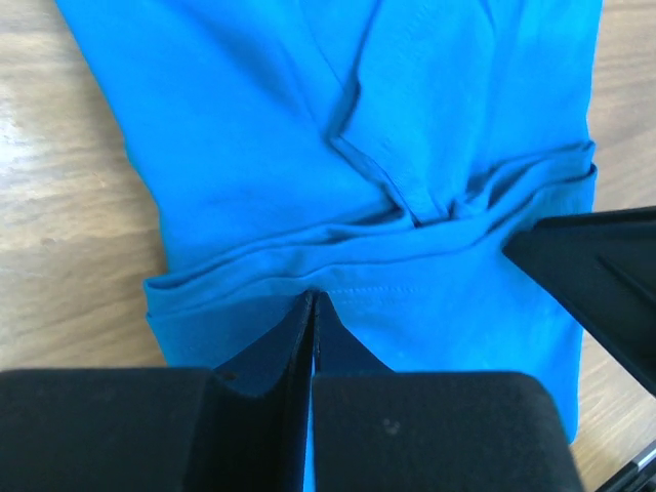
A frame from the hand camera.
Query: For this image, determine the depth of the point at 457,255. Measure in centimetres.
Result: About 17.2 centimetres.
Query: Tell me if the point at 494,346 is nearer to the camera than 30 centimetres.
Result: yep
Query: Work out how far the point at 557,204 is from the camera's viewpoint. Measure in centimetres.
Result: Estimated at 19.7 centimetres.
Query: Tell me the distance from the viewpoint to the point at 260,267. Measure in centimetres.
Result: Estimated at 13.6 centimetres.
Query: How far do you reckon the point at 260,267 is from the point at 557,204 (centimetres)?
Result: Roughly 15.2 centimetres.
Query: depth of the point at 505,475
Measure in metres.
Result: The point at 505,475 sits about 0.028 metres away.
